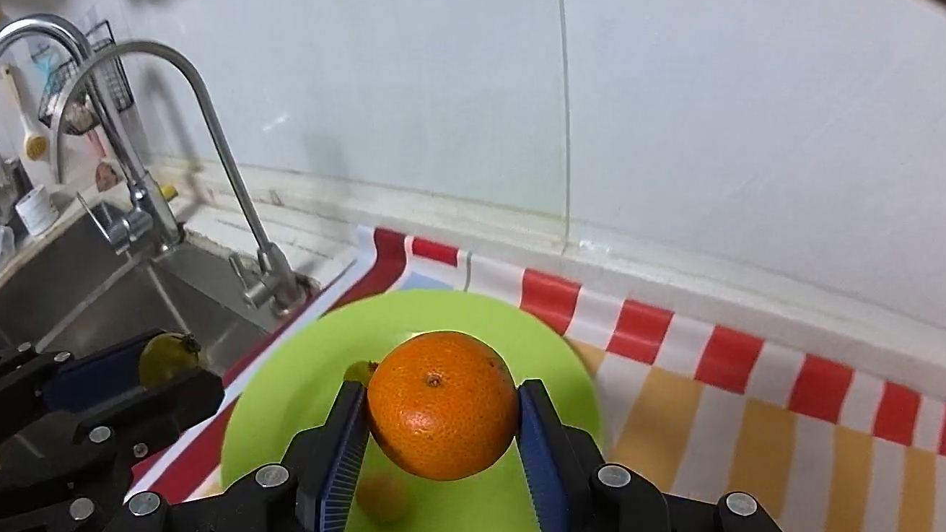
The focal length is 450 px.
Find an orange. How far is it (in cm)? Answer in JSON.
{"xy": [442, 402], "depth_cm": 10.2}
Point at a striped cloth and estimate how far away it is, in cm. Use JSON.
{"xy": [759, 425], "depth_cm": 20.6}
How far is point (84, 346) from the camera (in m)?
0.393
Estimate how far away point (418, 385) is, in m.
0.105
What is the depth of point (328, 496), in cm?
7.4
